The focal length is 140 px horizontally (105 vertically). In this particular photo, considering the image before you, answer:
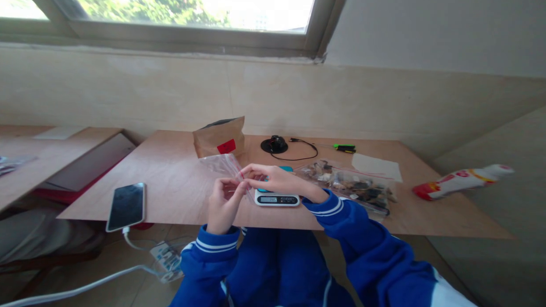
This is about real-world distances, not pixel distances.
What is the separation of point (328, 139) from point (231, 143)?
0.489m

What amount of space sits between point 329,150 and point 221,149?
0.465 meters

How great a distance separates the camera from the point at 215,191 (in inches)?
9.77

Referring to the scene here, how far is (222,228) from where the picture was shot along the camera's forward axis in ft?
0.745

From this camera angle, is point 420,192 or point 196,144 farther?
point 420,192

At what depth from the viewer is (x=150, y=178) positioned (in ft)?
1.468

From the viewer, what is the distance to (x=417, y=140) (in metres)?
0.780

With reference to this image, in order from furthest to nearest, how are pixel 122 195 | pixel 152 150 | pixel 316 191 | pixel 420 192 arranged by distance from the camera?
1. pixel 152 150
2. pixel 420 192
3. pixel 122 195
4. pixel 316 191

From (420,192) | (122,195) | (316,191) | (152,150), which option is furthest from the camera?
(152,150)

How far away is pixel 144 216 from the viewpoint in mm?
345

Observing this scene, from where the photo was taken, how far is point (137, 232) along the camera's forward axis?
0.751 m

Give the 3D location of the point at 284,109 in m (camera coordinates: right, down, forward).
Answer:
(0.044, -0.239, 0.588)

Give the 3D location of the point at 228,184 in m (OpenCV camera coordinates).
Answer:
(-0.094, 0.088, 0.287)

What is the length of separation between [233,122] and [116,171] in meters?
0.483

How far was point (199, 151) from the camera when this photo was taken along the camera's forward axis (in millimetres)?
439

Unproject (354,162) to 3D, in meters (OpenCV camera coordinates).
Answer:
(0.327, 0.051, 0.601)

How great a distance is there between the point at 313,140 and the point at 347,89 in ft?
0.953

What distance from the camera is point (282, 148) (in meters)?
0.626

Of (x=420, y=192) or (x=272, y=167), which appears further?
(x=420, y=192)

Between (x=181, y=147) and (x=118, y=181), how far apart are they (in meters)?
0.253

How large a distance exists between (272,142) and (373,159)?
1.426 feet

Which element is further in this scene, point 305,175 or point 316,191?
point 305,175

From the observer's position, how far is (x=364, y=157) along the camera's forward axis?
640mm
